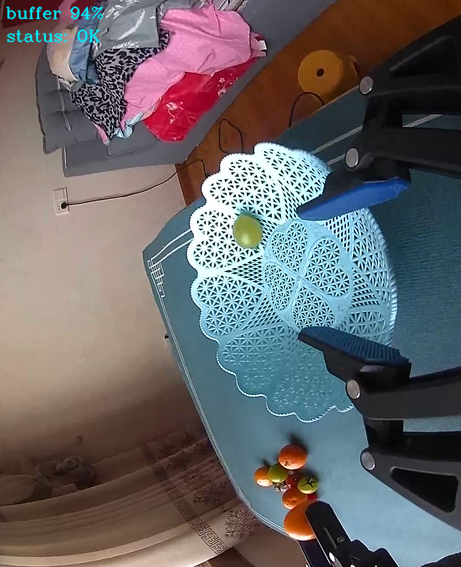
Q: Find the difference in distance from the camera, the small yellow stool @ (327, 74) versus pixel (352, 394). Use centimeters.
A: 50.5 cm.
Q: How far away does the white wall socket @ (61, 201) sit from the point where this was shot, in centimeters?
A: 125.4 cm.
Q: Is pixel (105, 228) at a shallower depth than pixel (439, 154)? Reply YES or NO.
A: NO.
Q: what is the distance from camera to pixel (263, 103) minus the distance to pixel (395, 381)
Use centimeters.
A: 91.8 cm.
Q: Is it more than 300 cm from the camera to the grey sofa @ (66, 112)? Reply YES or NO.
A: NO.
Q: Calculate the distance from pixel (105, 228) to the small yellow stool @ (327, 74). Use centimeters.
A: 138.6 cm.
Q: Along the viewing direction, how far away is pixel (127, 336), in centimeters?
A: 137.8 cm.
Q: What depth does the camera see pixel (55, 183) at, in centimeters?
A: 123.8 cm.
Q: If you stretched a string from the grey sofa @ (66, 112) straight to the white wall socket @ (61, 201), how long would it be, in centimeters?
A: 57.4 cm.
